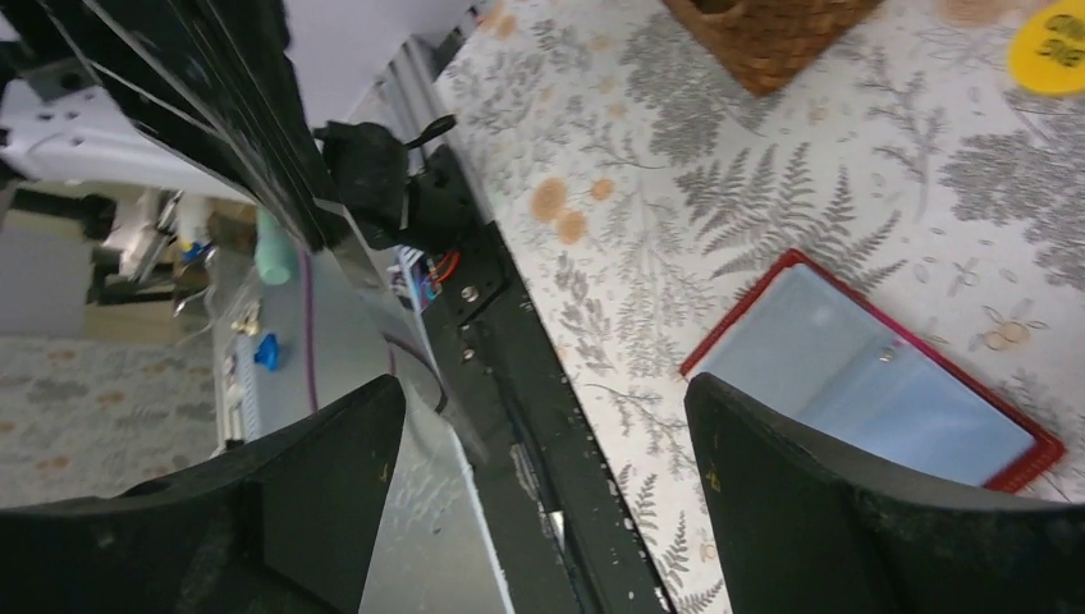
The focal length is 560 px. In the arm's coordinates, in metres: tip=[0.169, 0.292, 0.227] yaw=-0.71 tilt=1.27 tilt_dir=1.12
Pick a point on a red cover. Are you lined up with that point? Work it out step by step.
Red cover: at (1045, 453)
Going straight down, the gripper lands at: (798, 434)
Gap right in the image ≈ 0.103 m
Gap up in the image ≈ -0.014 m
Image right, in the arm's axes = (cos(yaw), sin(yaw)) = (cos(-0.71), sin(-0.71)) = (0.758, -0.652)
Image up, in the arm's axes = (-sin(yaw), cos(yaw)) = (0.652, 0.758)
Move = gap right × image right + gap up × image up = 0.103 × (0.758, -0.652) + (-0.014) × (0.652, 0.758) = (0.069, -0.078) m
New position = tip + move = (0.169, 0.292) + (0.069, -0.078) = (0.238, 0.214) m
Distance to move = √(0.069² + (-0.078)²) = 0.104 m
Lined up (within 0.02 m)? 0.104 ≥ 0.02, so no
